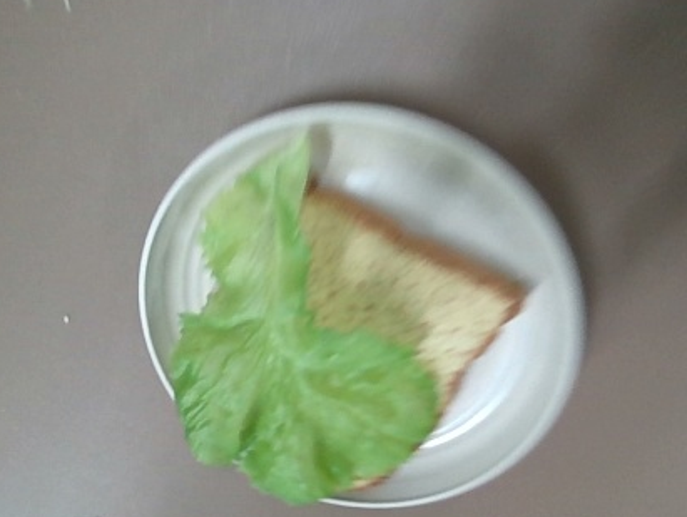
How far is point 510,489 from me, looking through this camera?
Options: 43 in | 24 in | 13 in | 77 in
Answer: 13 in
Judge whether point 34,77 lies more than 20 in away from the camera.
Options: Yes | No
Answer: No
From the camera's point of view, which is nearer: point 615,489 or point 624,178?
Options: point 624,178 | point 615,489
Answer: point 624,178
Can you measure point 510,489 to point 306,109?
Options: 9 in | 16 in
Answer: 9 in
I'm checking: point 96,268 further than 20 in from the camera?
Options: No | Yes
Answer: No
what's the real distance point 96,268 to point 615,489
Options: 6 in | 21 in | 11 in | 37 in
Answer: 11 in
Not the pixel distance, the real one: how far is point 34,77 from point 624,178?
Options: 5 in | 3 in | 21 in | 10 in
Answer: 10 in
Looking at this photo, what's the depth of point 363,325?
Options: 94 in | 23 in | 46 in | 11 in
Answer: 11 in
